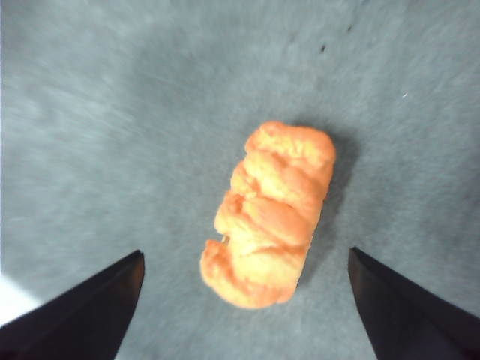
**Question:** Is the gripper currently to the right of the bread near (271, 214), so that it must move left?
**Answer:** nope

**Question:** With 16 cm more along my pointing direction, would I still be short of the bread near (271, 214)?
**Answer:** nope

